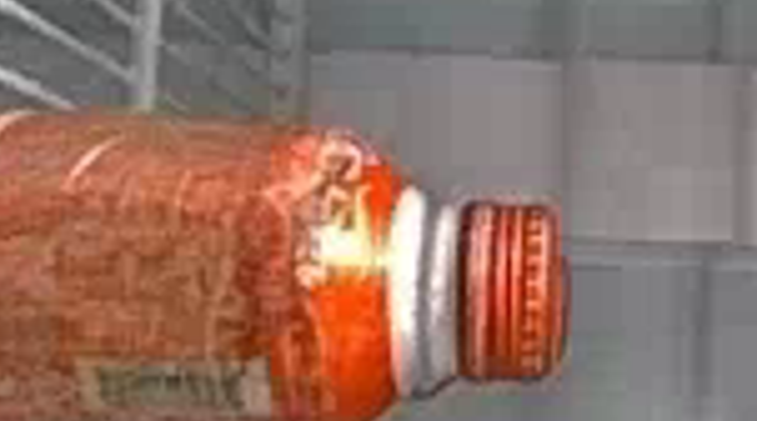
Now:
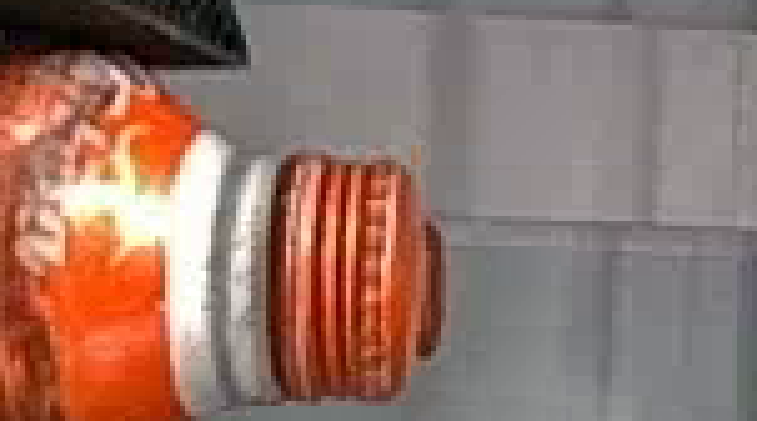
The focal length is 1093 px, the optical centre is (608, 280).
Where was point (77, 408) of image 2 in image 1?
[331, 384]
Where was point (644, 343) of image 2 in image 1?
[739, 351]
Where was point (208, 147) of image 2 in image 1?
[412, 198]
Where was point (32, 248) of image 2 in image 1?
[306, 271]
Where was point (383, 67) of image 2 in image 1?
[509, 111]
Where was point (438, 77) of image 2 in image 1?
[556, 118]
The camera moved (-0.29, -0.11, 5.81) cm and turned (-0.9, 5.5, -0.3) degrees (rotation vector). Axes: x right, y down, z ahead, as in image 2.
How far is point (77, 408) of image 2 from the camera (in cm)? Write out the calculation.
Same point in image 1: (331, 384)
Lens distortion: small
Corrected for the turn = (331, 384) rotated by (0.9, -5.5, 0.3) degrees = (216, 368)
Shift in x = 216 - 77 = 139 px
Pixels from centre = 216 - 608 = -392 px
Depth = (focal length * move right - pixels from centre * move ahead) / shift = (1093 * (-0.29) - (-392) * 5.81) / 139 = (-316.97 - (-2277.52)) / 139 = 1960.55 / 139 = 14.1 cm
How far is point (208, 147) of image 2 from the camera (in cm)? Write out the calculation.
Same point in image 1: (412, 198)
Lens distortion: small
Corrected for the turn = (412, 198) rotated by (0.9, -5.5, 0.3) degrees = (302, 177)
Shift in x = 302 - 208 = 94 px
Pixels from centre = 302 - 608 = -306 px
Depth = (focal length * move right - pixels from centre * move ahead) / shift = (1093 * (-0.29) - (-306) * 5.81) / 94 = (-316.97 - (-1777.86)) / 94 = 1460.89 / 94 = 15.5 cm
